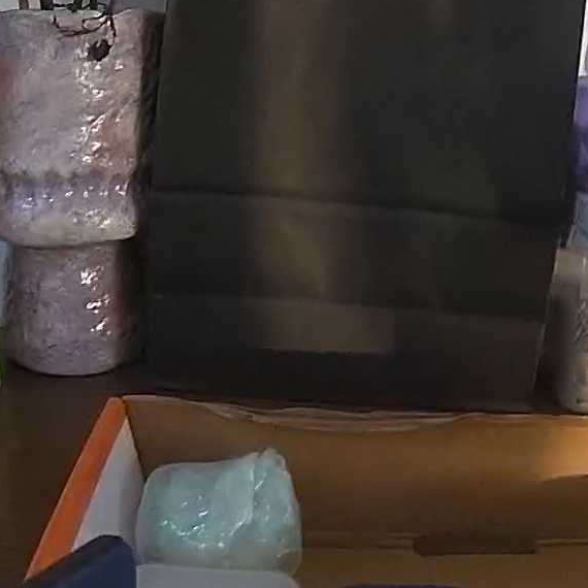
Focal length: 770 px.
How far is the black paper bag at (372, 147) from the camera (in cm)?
46.5
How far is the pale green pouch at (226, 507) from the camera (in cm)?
29.2
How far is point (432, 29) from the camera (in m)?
0.43
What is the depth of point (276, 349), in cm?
48.5
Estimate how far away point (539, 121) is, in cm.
43.8
